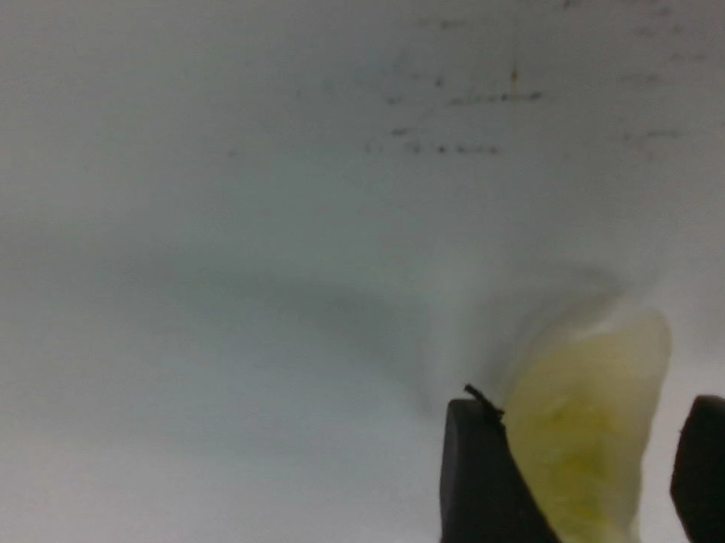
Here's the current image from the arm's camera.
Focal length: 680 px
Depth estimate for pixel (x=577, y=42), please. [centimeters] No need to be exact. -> around 12 centimeters
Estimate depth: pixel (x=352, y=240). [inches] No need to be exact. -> around 5 inches
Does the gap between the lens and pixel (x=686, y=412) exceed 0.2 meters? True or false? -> false
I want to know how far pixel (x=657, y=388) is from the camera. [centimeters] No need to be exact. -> around 14 centimeters
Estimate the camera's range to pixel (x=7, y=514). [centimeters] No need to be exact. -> around 13 centimeters
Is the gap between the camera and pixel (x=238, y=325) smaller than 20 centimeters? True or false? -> true
